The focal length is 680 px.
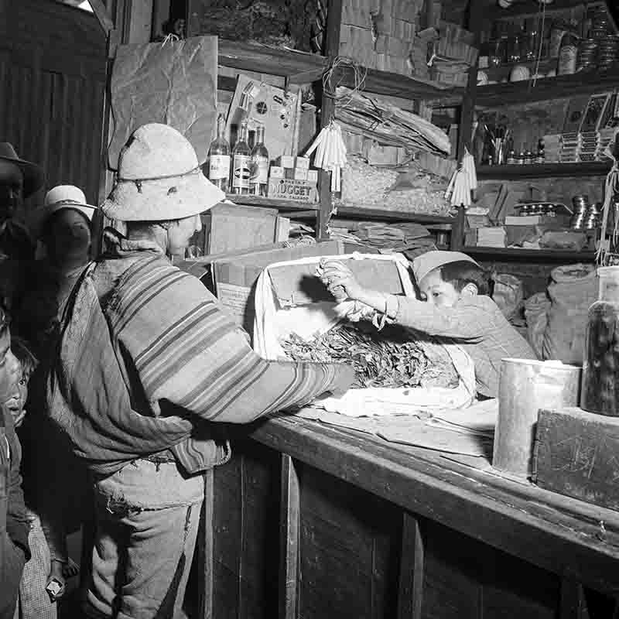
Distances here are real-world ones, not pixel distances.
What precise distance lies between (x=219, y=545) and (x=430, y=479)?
1.08 m

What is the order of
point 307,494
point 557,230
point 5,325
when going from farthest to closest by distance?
1. point 557,230
2. point 5,325
3. point 307,494

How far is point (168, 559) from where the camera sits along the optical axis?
81.6 inches

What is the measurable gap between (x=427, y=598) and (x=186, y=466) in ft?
2.64

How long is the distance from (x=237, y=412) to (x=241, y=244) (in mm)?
2392

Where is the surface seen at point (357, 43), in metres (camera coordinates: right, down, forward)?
(0.31, -1.69, 4.34)

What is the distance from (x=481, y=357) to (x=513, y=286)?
270 cm

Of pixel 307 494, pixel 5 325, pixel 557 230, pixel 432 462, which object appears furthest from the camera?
pixel 557 230

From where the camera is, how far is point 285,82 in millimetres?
4398

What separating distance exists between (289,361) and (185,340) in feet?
1.23

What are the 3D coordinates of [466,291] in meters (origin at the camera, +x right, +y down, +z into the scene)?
(0.59, -0.07, 2.56)

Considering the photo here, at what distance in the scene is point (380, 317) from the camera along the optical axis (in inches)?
88.0

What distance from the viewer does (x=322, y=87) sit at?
4273mm

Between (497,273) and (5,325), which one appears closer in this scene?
(5,325)

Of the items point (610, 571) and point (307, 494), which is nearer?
point (610, 571)

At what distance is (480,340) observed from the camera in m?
2.44

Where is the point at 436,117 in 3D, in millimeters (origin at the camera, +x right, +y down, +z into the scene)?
(964, -1459, 5211)

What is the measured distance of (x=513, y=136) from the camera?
5.21m

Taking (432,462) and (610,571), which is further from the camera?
(432,462)

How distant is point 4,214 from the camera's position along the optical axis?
9.86 ft

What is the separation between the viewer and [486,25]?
5172 millimetres

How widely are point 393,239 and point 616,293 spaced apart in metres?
3.50

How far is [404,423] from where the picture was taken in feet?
6.30
